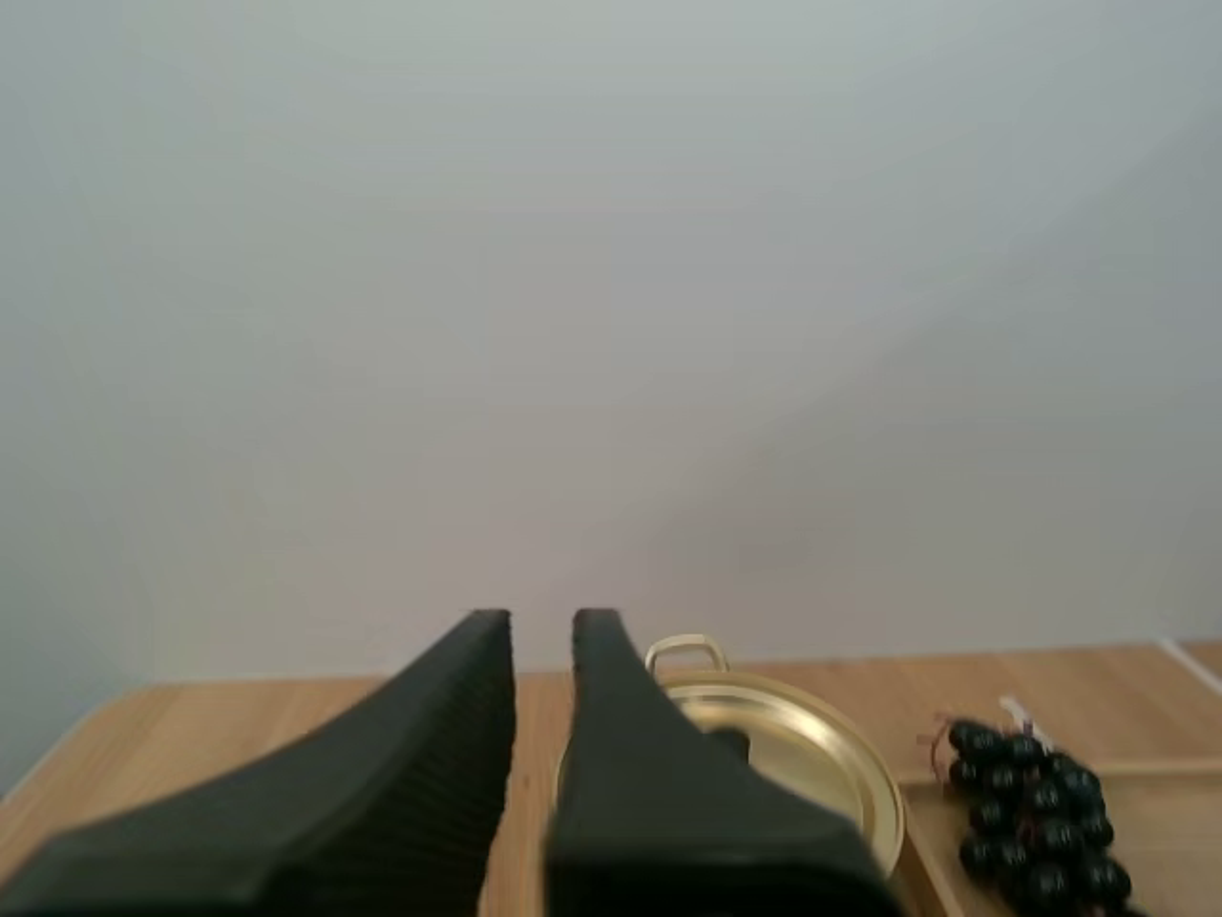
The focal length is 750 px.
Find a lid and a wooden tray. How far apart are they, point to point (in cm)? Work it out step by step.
Lid: pixel (804, 744), depth ≈ 39.8 cm
Wooden tray: pixel (1165, 803), depth ≈ 43.2 cm
Difference in the image plane ≈ 22.6 cm
Depth difference = 43.2 - 39.8 = 3.4 cm
Total distance = sqrt(difference in the image plane^2 + depth difference^2) = sqrt(22.6^2 + 3.4^2) = 22.9 cm
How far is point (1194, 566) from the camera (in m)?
0.57
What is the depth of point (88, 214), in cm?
44.5
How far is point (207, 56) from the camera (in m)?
0.42
